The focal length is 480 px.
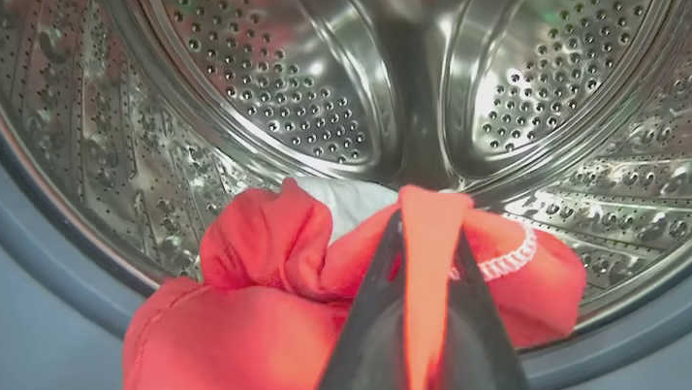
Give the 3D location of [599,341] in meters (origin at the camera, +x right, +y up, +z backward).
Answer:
(0.113, -0.066, -0.206)

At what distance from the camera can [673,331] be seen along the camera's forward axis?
18.0 cm

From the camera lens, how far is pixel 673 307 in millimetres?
182

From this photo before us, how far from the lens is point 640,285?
20.6cm

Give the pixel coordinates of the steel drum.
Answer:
(267, 58)

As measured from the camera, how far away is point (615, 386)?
19.0 centimetres

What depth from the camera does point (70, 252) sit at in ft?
0.722

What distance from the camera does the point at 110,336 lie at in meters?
0.219

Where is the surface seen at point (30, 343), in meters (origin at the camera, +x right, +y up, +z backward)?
(-0.111, -0.052, -0.190)

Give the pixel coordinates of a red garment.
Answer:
(257, 358)

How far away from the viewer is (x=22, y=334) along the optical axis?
0.619ft

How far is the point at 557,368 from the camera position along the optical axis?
0.216 meters
